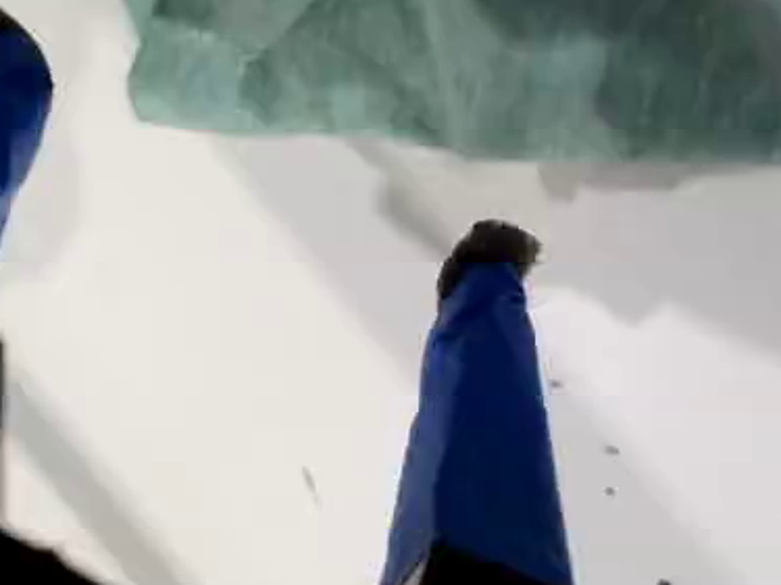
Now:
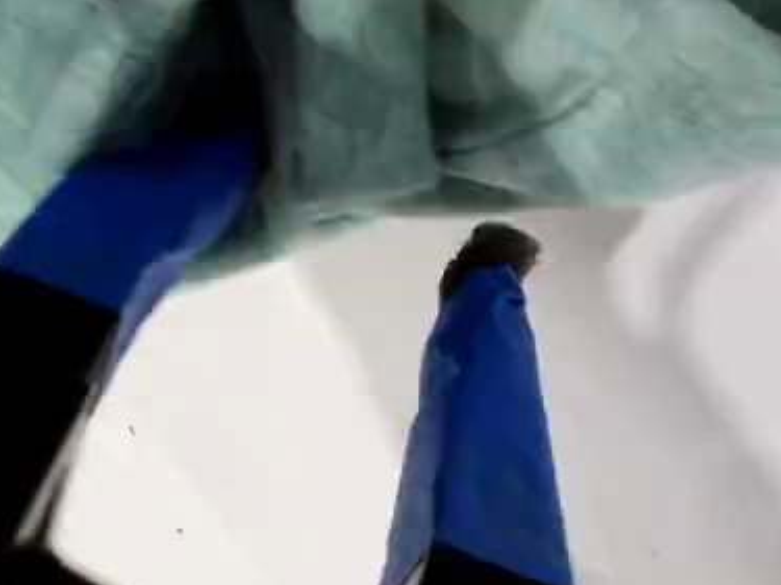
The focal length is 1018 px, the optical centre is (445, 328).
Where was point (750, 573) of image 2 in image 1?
out of view
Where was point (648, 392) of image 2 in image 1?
out of view
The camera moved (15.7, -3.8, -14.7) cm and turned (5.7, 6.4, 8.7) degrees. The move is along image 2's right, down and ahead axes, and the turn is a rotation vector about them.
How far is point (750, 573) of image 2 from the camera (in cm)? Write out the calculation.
In image 1: out of view, so can't triangulate
Depth ≈ 19.9 cm
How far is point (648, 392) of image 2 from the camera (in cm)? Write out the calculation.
In image 1: out of view, so can't triangulate
Depth ≈ 17.8 cm
